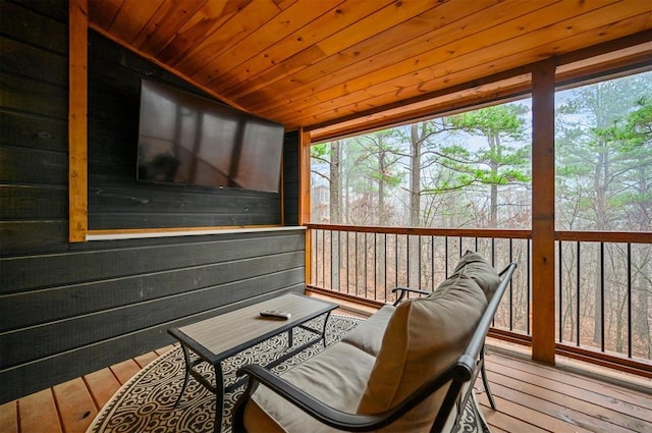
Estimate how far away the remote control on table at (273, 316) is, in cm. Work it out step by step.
Edges: (259, 313), (290, 317)
Actual size ≈ 20.6 cm
Size in pixels = √((290 − 259)² + (317 − 313)²) = 31 px
Focal length ≈ 270 px
Distance from the camera = focal length × actual size / size in pixels = 270 × 20.6 / 31 = 179.4 cm
